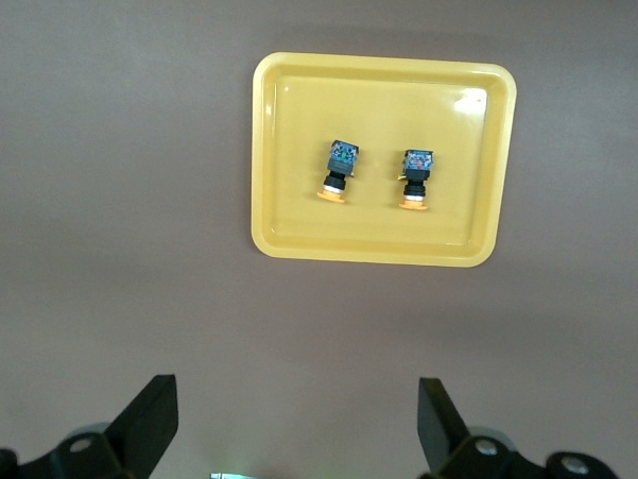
the point at (548, 463) distance from viewpoint = 10 cm.
the point at (493, 48) observed depth = 52 cm.
the point at (348, 242) observed depth = 58 cm.
Distance (the point at (493, 48), the point at (348, 242)) = 32 cm.
camera depth of the point at (606, 323) = 60 cm.
sensor-to-point at (34, 47) distance = 54 cm.
the point at (216, 7) depth = 52 cm.
